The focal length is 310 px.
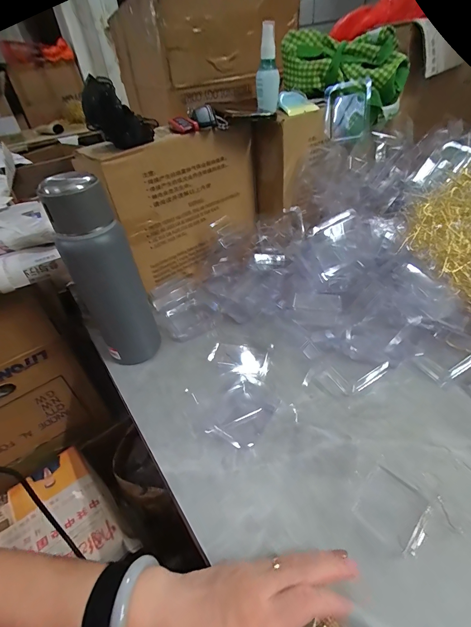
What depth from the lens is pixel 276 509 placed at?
32.0cm

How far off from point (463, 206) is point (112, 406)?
776mm

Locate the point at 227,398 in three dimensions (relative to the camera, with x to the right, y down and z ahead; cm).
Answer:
(-1.1, 11.5, 41.5)

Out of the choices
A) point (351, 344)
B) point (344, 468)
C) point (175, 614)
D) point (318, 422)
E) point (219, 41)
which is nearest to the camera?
point (175, 614)

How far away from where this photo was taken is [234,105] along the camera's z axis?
2.309 ft

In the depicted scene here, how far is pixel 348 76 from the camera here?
540 millimetres

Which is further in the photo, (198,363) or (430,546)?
(198,363)

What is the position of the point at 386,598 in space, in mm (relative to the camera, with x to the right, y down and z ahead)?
(127, 241, 261)

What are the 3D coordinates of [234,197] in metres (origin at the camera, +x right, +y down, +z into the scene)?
(-0.001, -0.224, 0.593)

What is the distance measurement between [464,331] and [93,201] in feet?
1.682

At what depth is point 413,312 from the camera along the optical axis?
0.434 m

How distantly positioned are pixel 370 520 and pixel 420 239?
1.125 ft

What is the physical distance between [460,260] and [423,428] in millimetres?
222

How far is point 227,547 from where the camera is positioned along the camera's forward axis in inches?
11.80

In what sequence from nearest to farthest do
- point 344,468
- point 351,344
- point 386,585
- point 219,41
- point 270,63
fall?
point 386,585, point 344,468, point 351,344, point 270,63, point 219,41

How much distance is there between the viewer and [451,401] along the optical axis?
40.0 centimetres

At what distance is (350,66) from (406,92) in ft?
0.530

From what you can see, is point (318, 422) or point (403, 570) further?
point (318, 422)

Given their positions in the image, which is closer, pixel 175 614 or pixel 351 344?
pixel 175 614

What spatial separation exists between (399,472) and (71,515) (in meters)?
0.590

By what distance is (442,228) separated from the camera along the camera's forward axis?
40.4 cm

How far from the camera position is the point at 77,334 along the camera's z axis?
2.023 feet

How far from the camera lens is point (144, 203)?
49.5 centimetres
